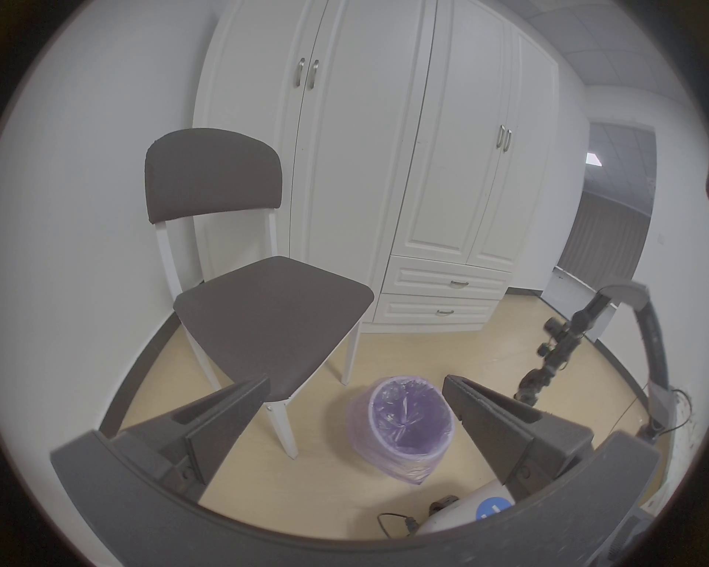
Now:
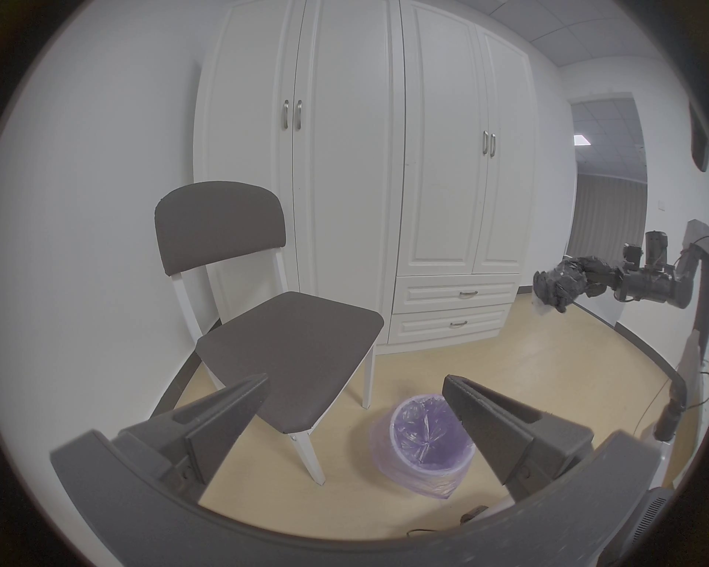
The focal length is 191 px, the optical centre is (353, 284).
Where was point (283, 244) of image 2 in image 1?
[277, 205]
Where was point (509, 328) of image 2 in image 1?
[492, 324]
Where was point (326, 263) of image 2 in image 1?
[321, 231]
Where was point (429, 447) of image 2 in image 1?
[405, 430]
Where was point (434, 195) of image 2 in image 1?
[441, 178]
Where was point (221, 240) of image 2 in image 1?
[213, 191]
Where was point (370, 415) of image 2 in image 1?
[348, 391]
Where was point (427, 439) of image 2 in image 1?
[404, 421]
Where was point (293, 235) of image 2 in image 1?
[289, 197]
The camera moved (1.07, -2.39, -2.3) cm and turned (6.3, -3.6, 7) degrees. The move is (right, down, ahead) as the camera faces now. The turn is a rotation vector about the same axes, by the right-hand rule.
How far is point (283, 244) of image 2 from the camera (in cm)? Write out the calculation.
In image 1: (277, 205)
Lens distortion: too large to triangulate
Estimated depth ≈ 62.4 cm
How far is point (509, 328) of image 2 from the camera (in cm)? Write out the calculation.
In image 1: (492, 324)
Lens distortion: too large to triangulate
Estimated depth ≈ 114.4 cm
